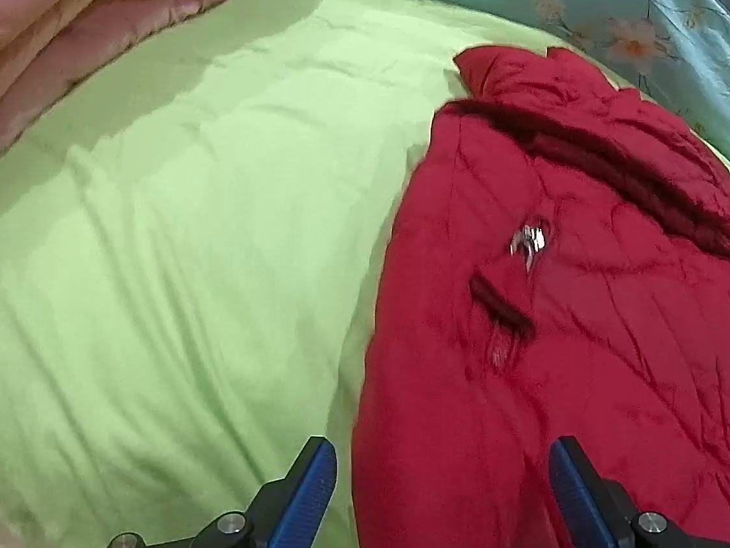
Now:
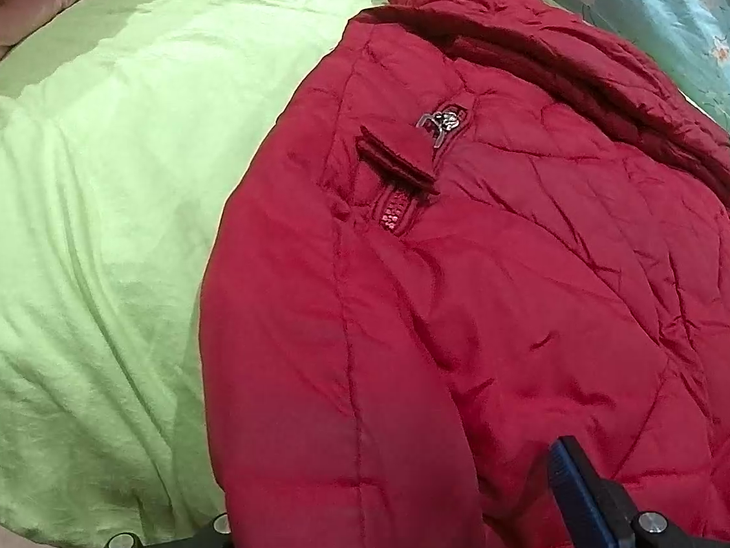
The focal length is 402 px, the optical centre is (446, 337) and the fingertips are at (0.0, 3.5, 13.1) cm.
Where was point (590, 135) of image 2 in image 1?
[652, 238]
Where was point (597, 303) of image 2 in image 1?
[656, 423]
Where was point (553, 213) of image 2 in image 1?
[623, 335]
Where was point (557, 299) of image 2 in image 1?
[626, 426]
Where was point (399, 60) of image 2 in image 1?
[490, 169]
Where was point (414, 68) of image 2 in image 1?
[503, 178]
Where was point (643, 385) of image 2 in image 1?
[686, 489]
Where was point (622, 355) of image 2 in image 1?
[672, 467]
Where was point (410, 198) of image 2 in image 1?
[512, 336]
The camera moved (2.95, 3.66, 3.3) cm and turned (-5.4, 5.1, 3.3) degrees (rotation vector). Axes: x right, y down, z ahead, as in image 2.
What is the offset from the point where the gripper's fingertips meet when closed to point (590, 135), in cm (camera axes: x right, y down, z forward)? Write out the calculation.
Same point in image 1: (652, 238)
Lens distortion: too large to triangulate
Depth ≈ 27.2 cm
Right of the camera ≈ 11.3 cm
Down from the camera ≈ -15.9 cm
Offset = (right, down, depth) - fingertips = (11.3, -15.9, 27.2) - (0.0, 3.5, 13.1) = (11.3, -19.4, 14.1) cm
Between the fingers? no
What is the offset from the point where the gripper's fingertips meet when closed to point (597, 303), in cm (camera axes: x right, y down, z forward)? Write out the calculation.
Same point in image 1: (656, 423)
Lens distortion: too large to triangulate
Depth ≈ 16.7 cm
Right of the camera ≈ 6.6 cm
Down from the camera ≈ -1.5 cm
Offset = (right, down, depth) - fingertips = (6.6, -1.5, 16.7) - (0.0, 3.5, 13.1) = (6.6, -5.0, 3.6) cm
Between the fingers? no
